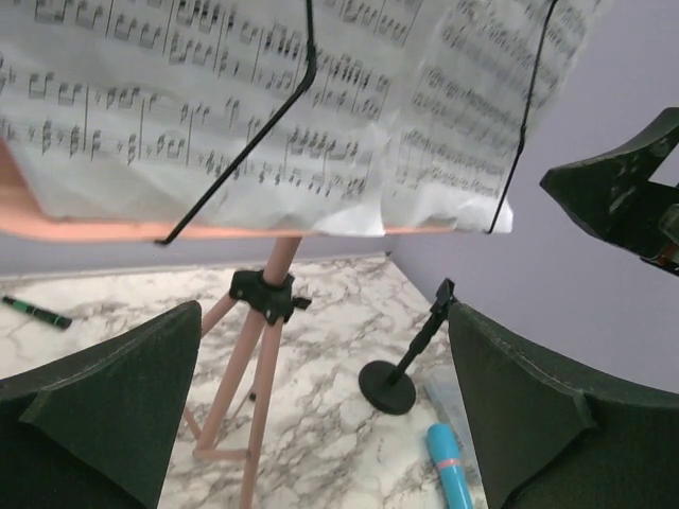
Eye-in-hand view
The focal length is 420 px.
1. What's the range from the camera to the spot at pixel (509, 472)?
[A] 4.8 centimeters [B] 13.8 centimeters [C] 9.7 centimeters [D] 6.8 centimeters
C
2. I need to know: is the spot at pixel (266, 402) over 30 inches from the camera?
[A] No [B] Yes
A
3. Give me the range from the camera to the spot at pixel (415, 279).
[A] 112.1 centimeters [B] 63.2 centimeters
A
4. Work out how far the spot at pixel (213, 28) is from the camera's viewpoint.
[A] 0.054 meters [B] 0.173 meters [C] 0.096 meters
B
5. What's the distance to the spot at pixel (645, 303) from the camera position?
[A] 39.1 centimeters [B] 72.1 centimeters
B
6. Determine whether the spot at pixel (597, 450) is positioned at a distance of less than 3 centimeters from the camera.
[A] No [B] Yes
A
